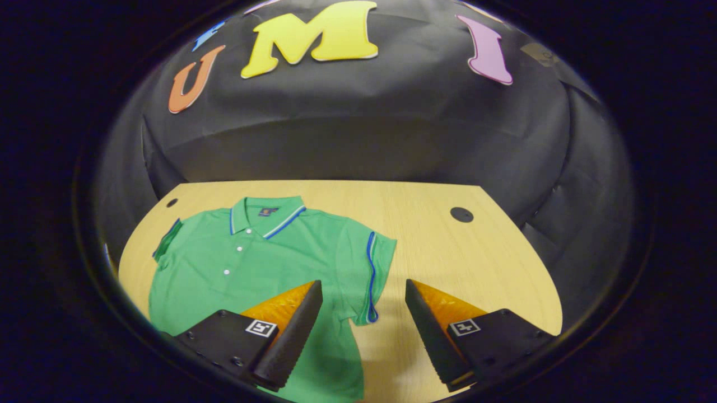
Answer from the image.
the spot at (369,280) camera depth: 22 cm
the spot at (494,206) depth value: 36 cm
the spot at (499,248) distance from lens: 24 cm
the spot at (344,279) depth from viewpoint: 22 cm
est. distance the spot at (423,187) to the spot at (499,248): 26 cm
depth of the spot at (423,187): 44 cm
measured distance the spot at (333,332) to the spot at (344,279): 9 cm
